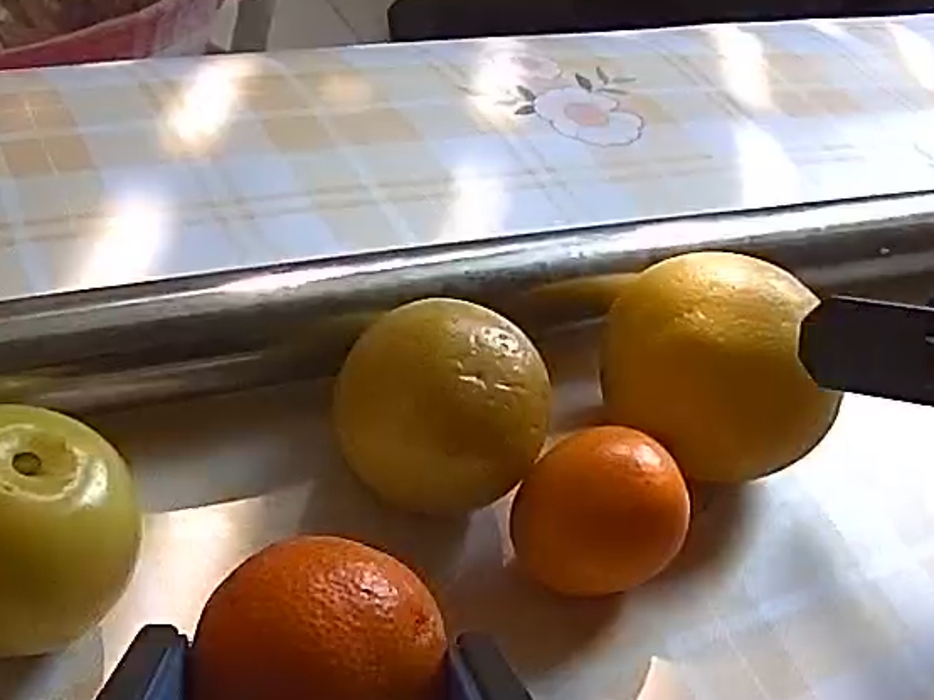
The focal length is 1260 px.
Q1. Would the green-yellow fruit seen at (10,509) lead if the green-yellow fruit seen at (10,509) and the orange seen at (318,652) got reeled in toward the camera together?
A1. no

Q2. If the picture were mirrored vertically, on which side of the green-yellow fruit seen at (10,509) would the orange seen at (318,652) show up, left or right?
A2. right

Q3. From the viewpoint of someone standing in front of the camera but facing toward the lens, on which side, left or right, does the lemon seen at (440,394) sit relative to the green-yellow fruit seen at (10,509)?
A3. left

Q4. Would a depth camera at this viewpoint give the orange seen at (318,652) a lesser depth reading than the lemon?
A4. yes

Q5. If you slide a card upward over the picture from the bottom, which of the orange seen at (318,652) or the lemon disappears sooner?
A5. the orange

